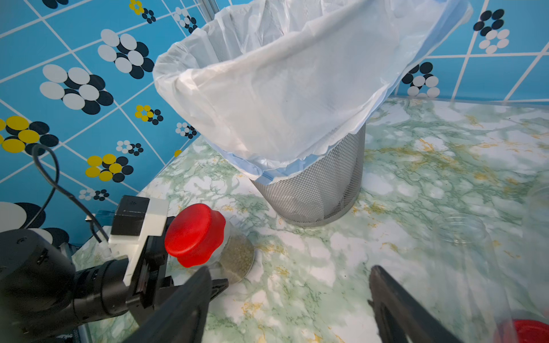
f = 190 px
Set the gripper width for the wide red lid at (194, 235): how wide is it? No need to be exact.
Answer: 0.07 m
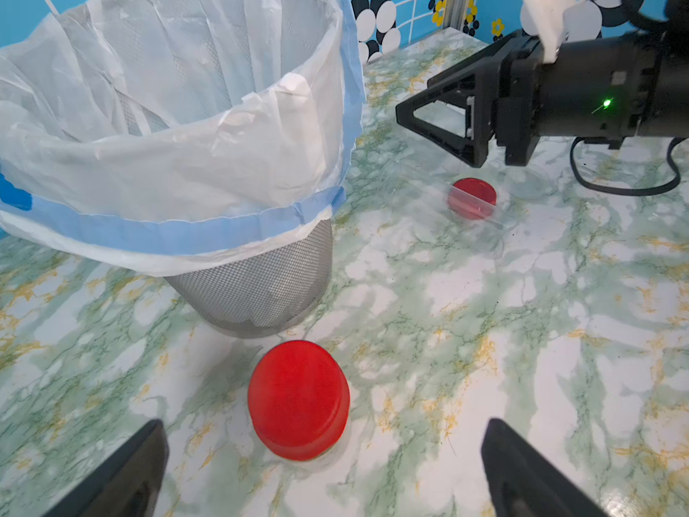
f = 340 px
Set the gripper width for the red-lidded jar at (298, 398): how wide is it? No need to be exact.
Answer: 0.07 m
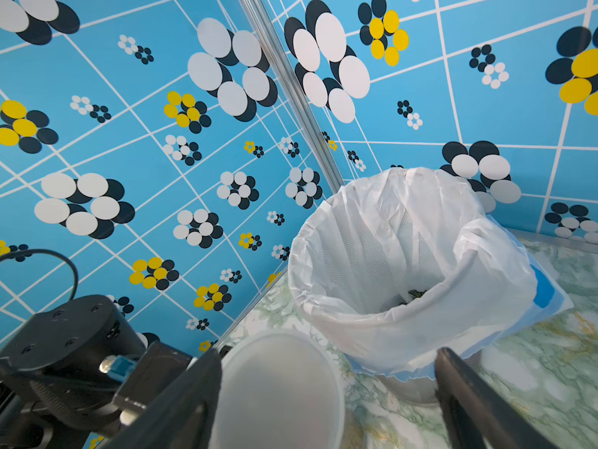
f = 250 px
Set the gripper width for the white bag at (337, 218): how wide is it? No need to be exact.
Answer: 0.19 m
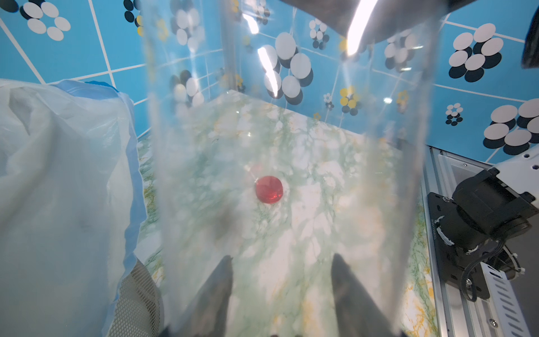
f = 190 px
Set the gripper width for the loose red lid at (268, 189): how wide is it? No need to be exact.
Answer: 0.06 m
